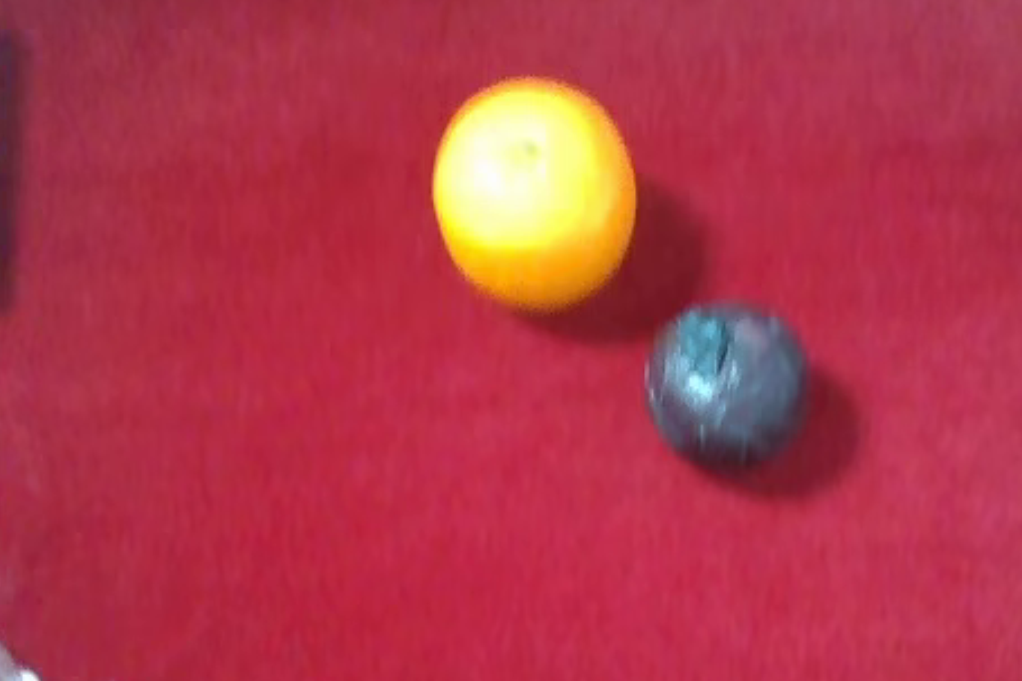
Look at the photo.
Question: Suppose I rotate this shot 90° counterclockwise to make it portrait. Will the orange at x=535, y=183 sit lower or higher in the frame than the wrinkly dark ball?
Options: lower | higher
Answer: lower

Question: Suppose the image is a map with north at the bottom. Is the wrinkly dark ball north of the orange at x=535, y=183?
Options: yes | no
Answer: yes

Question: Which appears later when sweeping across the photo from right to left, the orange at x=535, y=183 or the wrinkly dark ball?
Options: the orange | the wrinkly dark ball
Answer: the orange

